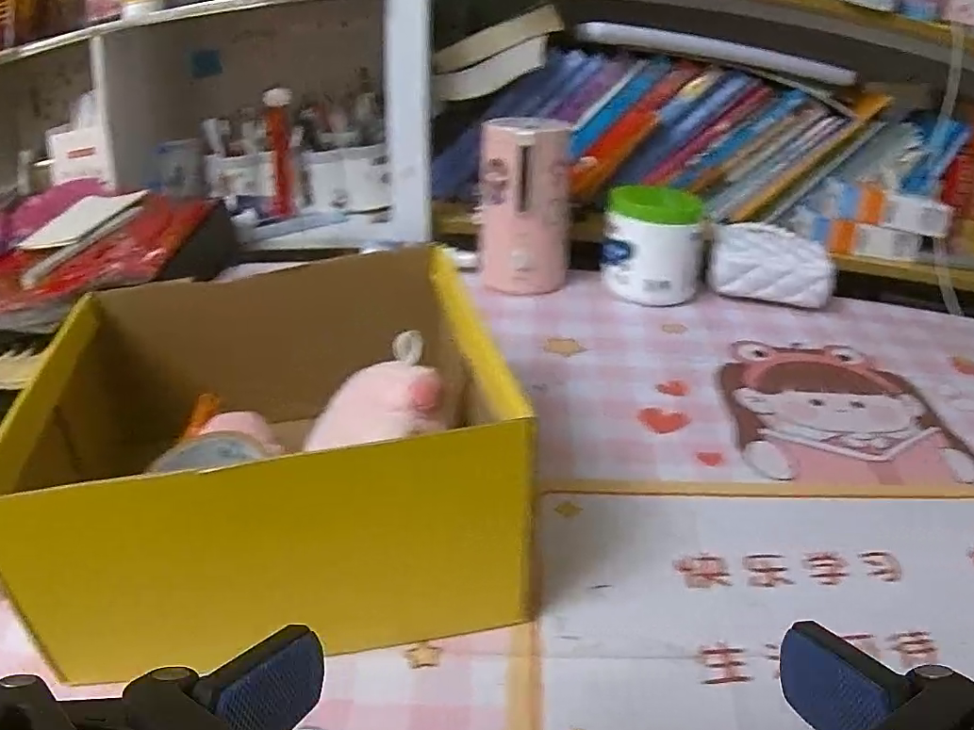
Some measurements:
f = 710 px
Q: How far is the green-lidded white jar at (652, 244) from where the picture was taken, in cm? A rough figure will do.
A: Its depth is about 62 cm.
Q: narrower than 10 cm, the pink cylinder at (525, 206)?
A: Yes
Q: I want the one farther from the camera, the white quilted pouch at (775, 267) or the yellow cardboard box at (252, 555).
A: Looks like the white quilted pouch.
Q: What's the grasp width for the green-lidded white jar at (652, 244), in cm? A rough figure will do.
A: It measures about 10 cm.
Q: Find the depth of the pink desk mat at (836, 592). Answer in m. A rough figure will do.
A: 0.37 m, roughly.
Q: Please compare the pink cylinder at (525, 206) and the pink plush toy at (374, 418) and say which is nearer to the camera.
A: The closer one is the pink plush toy.
